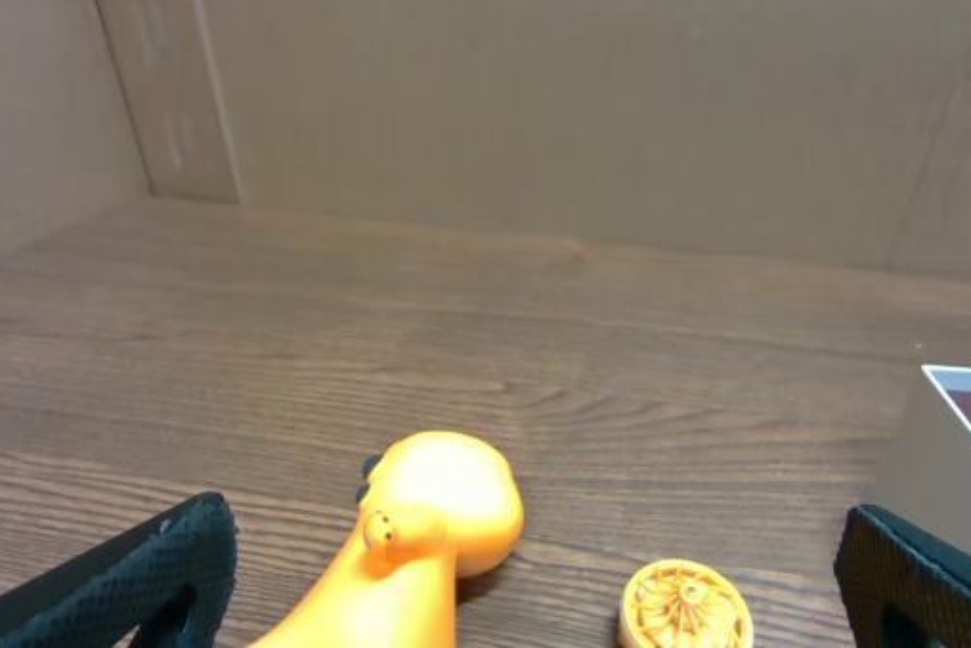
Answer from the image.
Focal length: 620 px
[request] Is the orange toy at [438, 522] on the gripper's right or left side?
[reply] left
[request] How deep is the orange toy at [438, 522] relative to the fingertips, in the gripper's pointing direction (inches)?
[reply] 4.0 inches
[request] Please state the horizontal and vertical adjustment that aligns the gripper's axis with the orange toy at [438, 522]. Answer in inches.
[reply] left: 1.5 inches / down: 4.0 inches
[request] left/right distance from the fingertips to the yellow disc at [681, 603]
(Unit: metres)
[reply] right: 0.056 metres
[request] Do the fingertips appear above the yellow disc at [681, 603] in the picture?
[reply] yes
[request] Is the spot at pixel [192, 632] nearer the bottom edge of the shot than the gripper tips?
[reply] yes
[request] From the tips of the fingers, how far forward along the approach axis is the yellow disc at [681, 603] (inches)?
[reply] 3.9 inches
